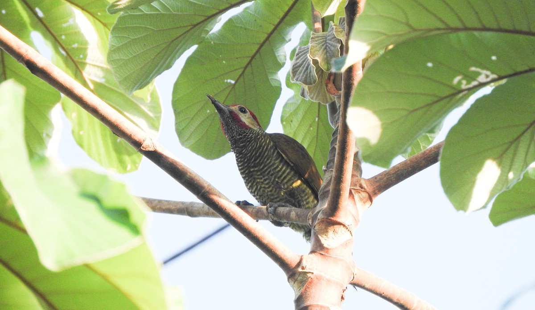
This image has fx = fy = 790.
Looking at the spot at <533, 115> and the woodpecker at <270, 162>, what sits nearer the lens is the spot at <533, 115>.
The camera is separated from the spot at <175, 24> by 68.9 cm.
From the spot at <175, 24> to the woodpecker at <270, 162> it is 27.1 cm.
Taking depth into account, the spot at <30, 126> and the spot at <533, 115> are 43.6 cm apart.
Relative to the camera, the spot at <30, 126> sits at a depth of 71.2 cm.
